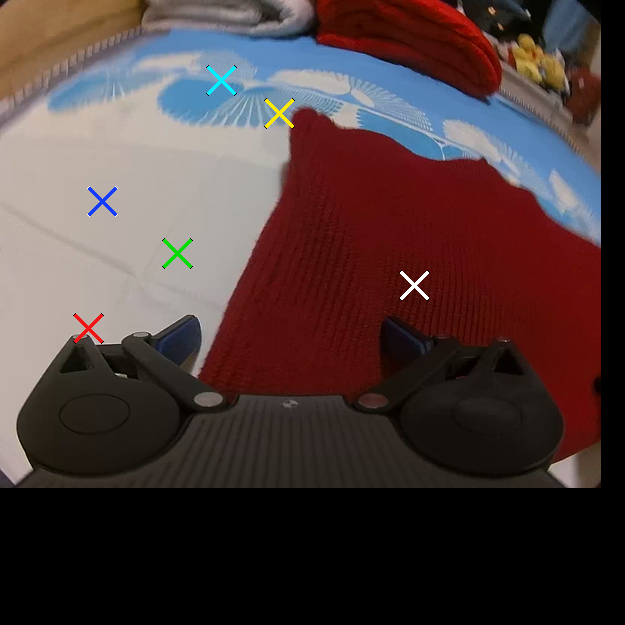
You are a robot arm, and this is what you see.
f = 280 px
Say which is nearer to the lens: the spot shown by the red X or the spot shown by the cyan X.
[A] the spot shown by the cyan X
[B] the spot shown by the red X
[B]
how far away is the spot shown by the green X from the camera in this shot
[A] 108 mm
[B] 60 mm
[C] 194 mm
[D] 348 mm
[C]
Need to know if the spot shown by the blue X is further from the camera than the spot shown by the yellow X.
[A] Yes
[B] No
[B]
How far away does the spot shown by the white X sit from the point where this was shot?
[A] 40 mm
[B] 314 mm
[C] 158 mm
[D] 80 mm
[C]
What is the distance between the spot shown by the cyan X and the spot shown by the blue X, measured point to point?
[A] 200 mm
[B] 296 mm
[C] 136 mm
[B]
